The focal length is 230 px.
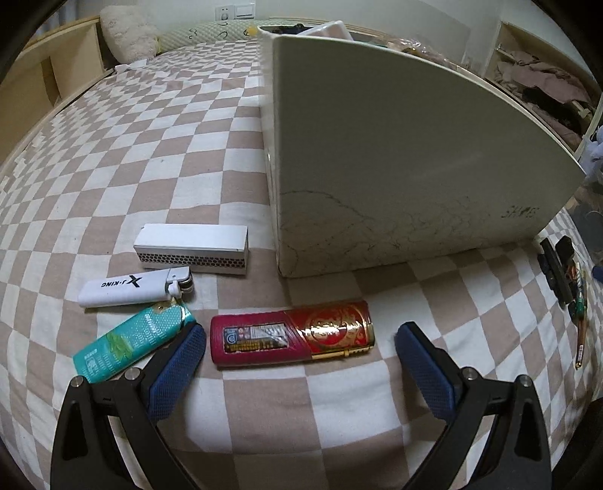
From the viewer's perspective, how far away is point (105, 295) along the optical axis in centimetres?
9.6

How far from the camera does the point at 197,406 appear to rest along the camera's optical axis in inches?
3.47

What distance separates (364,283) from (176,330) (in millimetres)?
107

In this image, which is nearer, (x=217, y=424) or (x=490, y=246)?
(x=217, y=424)

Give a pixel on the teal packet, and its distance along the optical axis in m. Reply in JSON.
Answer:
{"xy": [132, 341], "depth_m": 0.090}

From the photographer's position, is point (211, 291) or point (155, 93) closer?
point (211, 291)

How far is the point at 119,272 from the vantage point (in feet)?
0.391

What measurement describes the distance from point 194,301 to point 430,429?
0.153 m

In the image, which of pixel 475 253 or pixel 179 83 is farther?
pixel 179 83

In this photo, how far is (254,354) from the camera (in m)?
0.096

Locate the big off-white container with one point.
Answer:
[396, 158]

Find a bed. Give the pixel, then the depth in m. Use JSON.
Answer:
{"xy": [158, 158], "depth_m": 0.184}

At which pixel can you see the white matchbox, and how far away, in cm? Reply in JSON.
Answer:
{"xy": [192, 249], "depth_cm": 11.1}

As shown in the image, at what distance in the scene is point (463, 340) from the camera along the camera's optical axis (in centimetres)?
11.6

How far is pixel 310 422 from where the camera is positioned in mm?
92

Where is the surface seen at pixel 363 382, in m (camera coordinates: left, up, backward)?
(-0.033, -0.065, -0.104)

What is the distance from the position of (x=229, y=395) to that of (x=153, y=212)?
138 millimetres

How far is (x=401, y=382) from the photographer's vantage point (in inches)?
4.03

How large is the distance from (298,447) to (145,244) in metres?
0.134

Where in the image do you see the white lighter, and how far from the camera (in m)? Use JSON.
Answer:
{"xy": [132, 288], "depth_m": 0.100}

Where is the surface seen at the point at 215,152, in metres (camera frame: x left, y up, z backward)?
(0.080, 0.097, -0.194)

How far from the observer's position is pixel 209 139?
20.7cm
